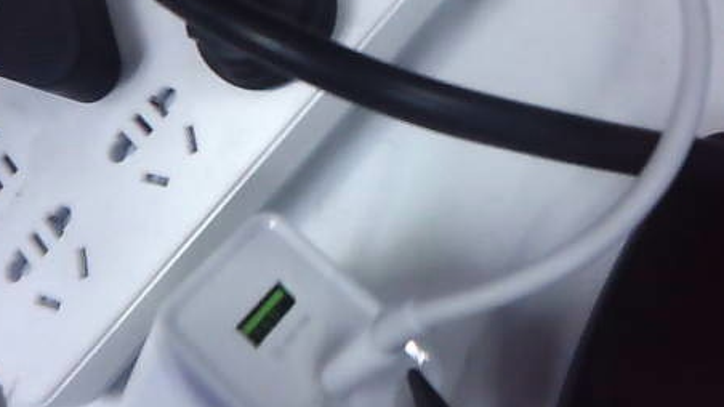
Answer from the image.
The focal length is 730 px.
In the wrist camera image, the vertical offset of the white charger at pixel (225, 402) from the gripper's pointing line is 0.8 in down.
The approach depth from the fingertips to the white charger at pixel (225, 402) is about 0.5 in.
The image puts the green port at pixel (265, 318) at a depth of 5.0 in.
